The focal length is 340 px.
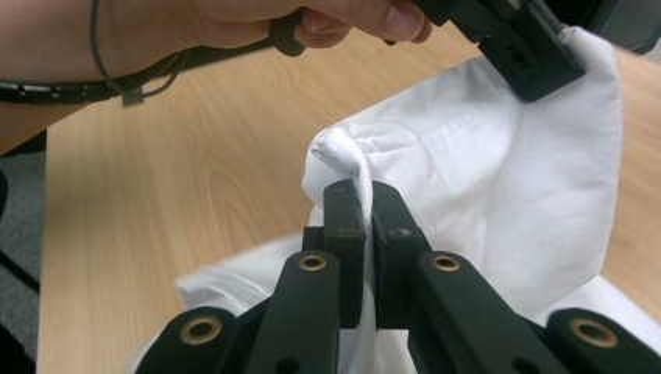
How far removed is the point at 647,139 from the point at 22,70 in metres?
0.453

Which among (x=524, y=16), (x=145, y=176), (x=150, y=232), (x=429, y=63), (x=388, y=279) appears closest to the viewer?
(x=388, y=279)

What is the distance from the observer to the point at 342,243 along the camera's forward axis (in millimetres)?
77

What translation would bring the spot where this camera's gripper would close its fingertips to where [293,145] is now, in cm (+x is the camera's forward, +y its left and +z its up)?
(18.2, 4.0, 4.2)

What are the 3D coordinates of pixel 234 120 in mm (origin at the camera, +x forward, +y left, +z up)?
(320, 90, 62)

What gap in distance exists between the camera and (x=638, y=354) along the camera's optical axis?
0.050 meters

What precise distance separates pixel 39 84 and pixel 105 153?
11.4 centimetres

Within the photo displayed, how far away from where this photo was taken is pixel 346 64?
386mm

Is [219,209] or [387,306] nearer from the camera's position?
[387,306]

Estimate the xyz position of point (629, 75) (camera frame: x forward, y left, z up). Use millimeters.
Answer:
(355, -316, 117)

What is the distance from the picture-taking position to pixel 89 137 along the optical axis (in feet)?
1.016

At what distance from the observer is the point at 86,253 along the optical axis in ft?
0.744

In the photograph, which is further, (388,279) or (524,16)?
(524,16)

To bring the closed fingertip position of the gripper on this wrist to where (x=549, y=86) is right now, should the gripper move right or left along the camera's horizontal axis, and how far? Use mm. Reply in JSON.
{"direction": "right", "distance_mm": 87}

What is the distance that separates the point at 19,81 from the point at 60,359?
15.3cm

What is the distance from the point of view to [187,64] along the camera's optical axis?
0.388 metres

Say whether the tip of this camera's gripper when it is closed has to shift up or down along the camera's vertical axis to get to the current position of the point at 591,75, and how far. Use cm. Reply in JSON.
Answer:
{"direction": "up", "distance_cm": 5.5}

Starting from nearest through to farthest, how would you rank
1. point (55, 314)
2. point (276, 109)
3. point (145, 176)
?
point (55, 314), point (145, 176), point (276, 109)

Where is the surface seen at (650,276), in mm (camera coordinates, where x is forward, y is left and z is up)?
(207, -197, -55)

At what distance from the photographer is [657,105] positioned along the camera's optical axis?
0.321 m

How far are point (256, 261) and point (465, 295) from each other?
17.6 cm

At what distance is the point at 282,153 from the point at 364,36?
0.232 metres

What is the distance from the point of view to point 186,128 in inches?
12.40

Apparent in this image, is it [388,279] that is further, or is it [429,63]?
[429,63]

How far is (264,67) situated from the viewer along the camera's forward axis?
0.386 m

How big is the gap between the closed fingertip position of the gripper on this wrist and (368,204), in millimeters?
19

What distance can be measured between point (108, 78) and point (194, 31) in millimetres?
59
